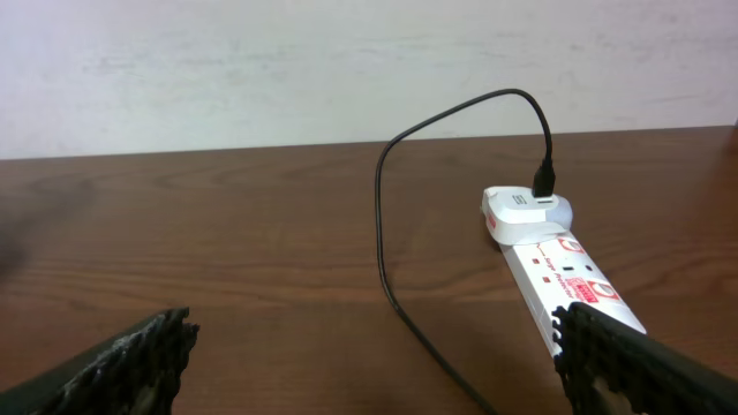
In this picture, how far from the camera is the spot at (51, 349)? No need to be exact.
30 centimeters, roughly.
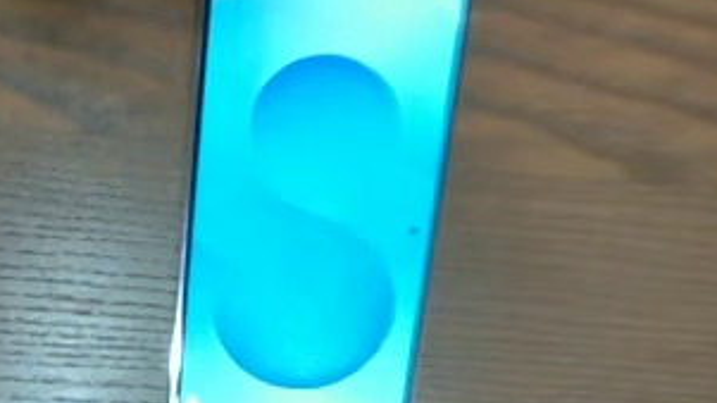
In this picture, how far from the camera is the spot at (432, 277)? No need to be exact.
23 centimeters, roughly.
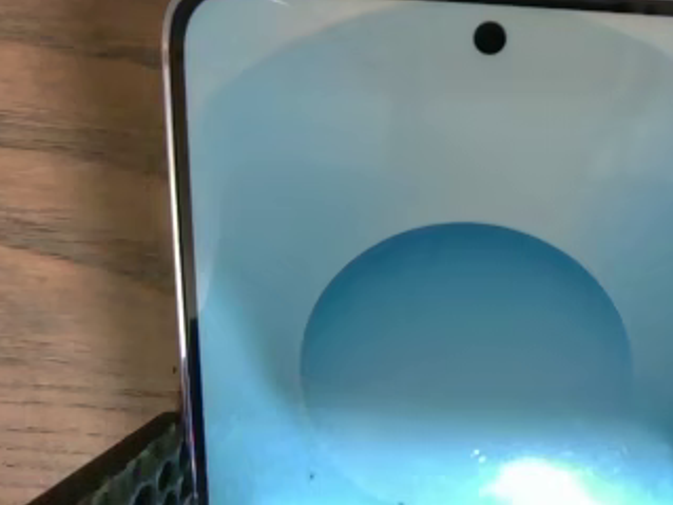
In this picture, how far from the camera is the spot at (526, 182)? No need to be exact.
7 centimeters, roughly.
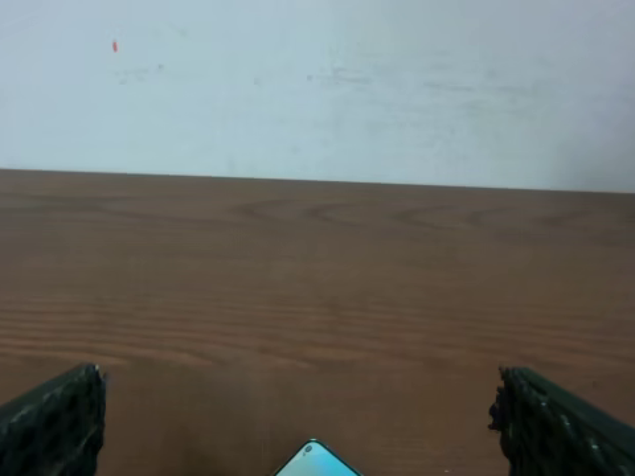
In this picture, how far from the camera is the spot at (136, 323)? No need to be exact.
34 centimeters, roughly.
